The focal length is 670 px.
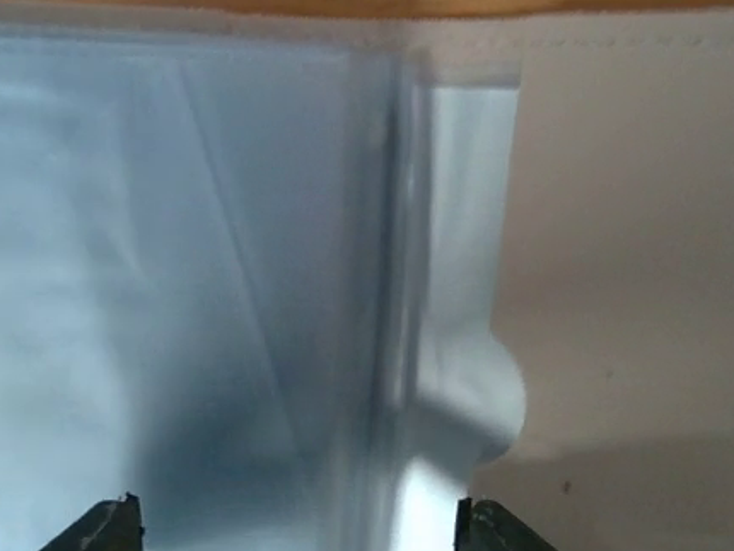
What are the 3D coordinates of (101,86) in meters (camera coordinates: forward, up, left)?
(0.083, 0.024, 0.034)

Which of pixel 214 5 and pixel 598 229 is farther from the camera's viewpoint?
pixel 214 5

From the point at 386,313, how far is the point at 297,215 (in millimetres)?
21

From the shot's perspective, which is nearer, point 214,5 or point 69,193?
point 69,193

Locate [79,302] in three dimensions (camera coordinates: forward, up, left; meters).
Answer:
(0.089, -0.004, 0.040)

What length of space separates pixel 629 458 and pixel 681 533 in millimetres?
12

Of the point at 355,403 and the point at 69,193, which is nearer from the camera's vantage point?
the point at 69,193

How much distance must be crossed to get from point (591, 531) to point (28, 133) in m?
0.095

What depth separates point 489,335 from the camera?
3.95 inches

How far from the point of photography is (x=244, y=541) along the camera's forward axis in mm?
103

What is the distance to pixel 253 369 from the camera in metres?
0.097

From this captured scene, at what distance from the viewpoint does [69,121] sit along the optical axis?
83 mm

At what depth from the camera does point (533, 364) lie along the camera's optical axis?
3.87 inches

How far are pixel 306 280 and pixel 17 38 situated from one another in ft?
0.161

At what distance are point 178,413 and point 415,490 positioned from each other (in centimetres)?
4.1

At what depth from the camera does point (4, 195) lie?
0.084 m

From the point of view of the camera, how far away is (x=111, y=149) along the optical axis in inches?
3.35

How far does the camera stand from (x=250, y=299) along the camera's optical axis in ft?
0.310

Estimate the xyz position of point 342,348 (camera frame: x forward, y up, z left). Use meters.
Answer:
(0.101, -0.011, 0.004)

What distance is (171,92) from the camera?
0.085 metres
